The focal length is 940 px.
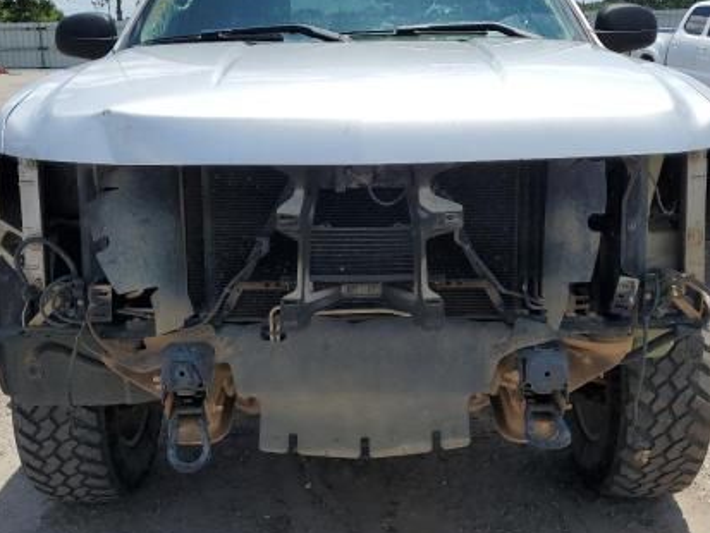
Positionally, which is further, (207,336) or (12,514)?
(12,514)

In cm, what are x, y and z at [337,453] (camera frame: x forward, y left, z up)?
(234, 4, -46)

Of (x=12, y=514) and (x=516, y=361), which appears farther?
(x=12, y=514)

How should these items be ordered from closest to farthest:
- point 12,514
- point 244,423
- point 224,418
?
1. point 224,418
2. point 12,514
3. point 244,423

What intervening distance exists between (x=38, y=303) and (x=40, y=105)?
19.5 inches

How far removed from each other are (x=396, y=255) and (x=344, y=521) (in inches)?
43.6

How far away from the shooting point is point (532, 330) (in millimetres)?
2273

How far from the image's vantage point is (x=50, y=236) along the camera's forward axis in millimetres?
2403

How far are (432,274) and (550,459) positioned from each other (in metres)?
1.30

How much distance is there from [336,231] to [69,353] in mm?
739

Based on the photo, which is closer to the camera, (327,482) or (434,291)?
(434,291)

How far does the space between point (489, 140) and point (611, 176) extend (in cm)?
56

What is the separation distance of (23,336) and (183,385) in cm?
44

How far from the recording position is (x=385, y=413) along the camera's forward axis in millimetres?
2275

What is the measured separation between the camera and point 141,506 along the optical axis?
313 cm

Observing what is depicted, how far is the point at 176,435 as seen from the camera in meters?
2.36

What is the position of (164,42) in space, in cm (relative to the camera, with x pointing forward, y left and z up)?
(335, 69, 81)

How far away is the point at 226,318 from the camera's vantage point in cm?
234

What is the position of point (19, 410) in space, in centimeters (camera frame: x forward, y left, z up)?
(277, 98, -42)

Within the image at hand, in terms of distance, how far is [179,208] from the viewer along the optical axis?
2.34 meters

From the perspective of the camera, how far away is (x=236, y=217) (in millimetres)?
2391

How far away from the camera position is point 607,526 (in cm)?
297

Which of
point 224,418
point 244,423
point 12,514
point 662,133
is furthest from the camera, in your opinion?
point 244,423
